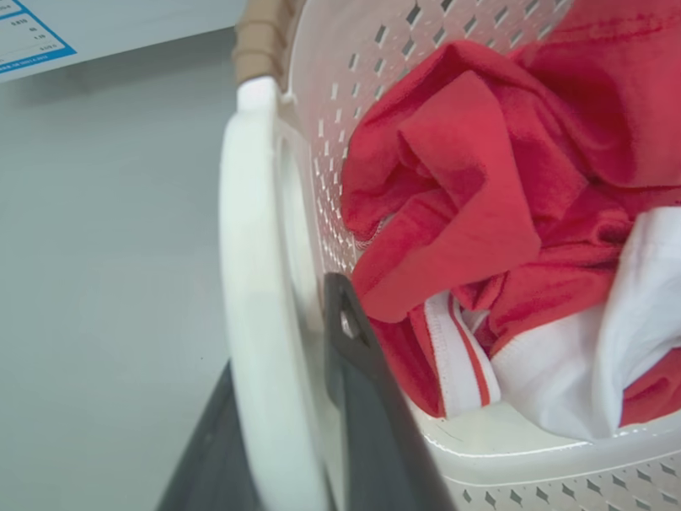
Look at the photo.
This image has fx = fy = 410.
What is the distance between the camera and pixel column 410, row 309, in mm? approx. 140 millimetres
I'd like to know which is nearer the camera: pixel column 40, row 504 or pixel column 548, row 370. pixel column 548, row 370
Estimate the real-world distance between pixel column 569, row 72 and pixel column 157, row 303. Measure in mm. approx. 217 millimetres
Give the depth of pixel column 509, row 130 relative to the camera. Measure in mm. approx. 135 millimetres
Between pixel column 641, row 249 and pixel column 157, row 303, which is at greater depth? pixel column 157, row 303
